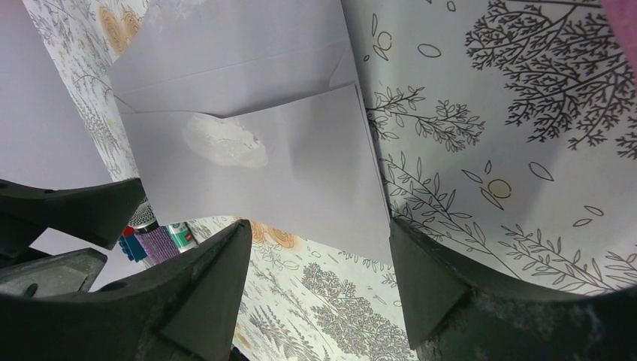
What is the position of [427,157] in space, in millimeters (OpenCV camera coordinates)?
(40, -10, 123)

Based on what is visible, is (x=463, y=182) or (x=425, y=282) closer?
(x=425, y=282)

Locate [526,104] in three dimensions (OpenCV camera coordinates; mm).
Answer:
(59, -23, 93)

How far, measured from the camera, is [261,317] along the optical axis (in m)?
0.356

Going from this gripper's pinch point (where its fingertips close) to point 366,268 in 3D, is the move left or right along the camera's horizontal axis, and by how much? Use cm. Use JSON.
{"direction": "right", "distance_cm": 2.6}

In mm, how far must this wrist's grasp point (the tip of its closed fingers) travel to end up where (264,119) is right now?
63

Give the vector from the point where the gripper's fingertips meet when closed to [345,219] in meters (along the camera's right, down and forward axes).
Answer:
(0.013, 0.001, 0.022)

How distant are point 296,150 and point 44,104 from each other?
0.548 m

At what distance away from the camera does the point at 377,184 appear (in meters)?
0.145

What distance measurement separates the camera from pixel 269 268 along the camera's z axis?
274mm

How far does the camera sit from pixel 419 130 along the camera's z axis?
0.393ft

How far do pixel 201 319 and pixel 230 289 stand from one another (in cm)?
2.5

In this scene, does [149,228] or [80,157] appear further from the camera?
[80,157]

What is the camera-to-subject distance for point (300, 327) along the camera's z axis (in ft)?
0.959

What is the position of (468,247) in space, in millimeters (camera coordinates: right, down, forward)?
(59, 25, 130)

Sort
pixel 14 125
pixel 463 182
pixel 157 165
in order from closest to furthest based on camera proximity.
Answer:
pixel 463 182 → pixel 157 165 → pixel 14 125

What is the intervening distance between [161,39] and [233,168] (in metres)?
0.090

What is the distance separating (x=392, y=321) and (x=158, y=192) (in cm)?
19.4

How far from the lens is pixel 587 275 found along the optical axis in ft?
0.344

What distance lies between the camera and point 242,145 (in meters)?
0.195

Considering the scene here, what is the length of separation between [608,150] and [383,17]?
3.00 inches

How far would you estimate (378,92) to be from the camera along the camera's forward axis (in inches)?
4.84

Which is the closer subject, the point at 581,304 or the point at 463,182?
the point at 581,304

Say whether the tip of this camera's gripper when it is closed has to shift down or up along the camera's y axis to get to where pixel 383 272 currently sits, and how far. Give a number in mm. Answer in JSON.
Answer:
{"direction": "down", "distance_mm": 29}

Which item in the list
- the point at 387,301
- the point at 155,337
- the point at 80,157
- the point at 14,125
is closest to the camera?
the point at 155,337

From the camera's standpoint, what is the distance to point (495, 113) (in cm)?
10.0

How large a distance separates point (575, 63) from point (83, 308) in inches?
4.54
